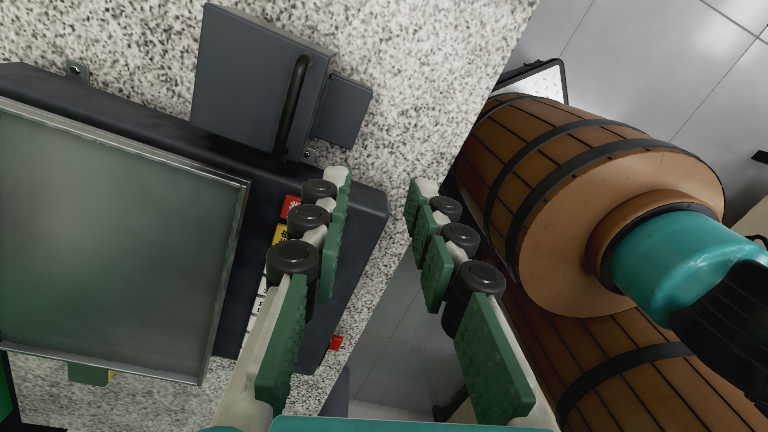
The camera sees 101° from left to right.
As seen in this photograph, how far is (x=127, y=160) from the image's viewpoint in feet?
1.069

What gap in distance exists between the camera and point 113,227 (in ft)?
1.189

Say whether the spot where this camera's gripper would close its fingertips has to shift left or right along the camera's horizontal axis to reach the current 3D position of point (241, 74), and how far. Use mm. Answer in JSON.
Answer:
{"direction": "left", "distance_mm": 140}

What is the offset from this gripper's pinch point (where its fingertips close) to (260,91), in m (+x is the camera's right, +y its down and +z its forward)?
(-0.124, -0.125, 0.178)

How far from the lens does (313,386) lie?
0.702 m

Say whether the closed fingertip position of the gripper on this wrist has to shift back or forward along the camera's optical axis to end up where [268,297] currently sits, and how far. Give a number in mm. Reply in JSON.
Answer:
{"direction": "back", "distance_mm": 65}

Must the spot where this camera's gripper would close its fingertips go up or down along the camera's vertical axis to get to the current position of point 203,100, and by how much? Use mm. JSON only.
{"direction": "up", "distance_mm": 116}

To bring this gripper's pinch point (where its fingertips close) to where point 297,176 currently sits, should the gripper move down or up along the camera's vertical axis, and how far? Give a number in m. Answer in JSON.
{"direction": "up", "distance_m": 0.046}

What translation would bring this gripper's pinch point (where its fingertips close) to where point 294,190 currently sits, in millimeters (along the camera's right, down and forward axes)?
(-107, -28, 242)

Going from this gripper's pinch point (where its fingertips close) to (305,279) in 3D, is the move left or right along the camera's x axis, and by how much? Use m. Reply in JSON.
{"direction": "left", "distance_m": 0.019}

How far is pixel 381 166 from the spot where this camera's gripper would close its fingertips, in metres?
0.318

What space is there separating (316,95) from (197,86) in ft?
0.389

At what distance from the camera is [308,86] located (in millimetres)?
327

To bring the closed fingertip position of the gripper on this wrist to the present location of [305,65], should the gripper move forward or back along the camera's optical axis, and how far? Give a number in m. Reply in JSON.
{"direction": "forward", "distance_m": 0.137}

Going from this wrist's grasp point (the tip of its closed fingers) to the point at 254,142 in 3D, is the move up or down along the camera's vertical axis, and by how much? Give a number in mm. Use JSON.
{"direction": "up", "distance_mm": 78}

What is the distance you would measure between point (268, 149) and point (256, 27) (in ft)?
0.386

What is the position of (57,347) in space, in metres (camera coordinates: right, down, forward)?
(-0.460, 0.185, 0.451)

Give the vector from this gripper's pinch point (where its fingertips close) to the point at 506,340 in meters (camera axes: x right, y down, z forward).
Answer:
(0.032, 0.033, -0.072)

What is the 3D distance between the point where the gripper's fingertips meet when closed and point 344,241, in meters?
0.288

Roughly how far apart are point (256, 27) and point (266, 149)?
118mm
